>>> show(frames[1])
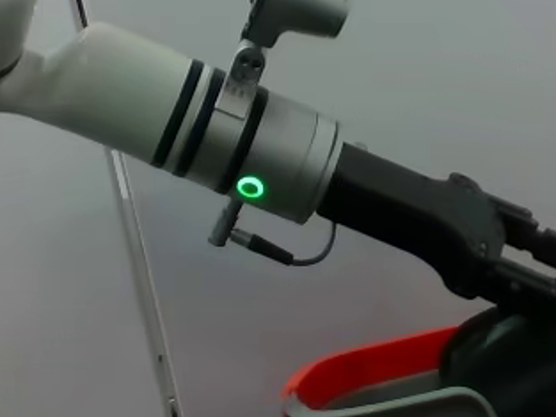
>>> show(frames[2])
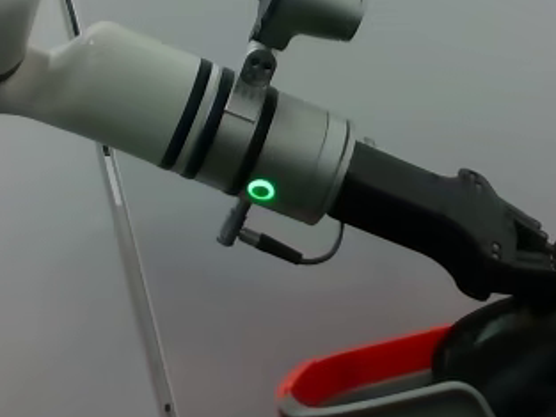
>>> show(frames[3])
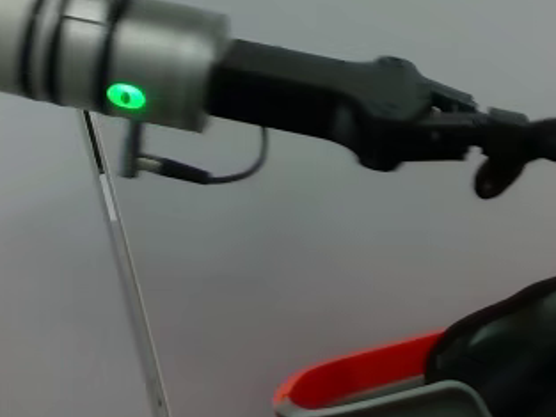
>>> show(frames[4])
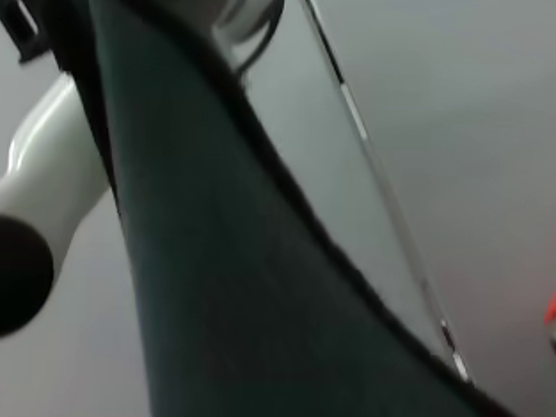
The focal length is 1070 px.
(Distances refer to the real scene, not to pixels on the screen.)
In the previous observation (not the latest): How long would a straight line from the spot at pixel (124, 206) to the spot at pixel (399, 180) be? About 19.8 cm
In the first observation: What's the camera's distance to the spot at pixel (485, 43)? About 78.5 cm
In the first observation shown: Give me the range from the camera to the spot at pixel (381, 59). About 77.3 cm
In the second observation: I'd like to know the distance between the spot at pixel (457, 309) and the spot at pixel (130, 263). About 23.2 cm
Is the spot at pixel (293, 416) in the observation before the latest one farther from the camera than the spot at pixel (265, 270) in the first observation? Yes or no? No
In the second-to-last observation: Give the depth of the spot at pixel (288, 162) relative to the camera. About 77.8 cm
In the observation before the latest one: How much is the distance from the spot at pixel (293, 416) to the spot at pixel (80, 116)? About 34.6 cm
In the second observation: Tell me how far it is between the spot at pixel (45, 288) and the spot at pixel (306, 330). About 17.9 cm
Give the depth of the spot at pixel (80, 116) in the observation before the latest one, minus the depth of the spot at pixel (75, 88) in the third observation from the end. 25.6 cm
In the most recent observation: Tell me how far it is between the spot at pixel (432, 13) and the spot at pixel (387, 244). About 17.9 cm
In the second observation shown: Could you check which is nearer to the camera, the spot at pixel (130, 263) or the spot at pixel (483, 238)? The spot at pixel (483, 238)
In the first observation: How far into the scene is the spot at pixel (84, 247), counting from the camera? About 73.6 cm
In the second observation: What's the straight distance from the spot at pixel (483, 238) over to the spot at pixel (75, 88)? About 21.2 cm
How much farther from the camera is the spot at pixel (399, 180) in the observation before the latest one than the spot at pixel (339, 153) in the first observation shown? 27.0 cm
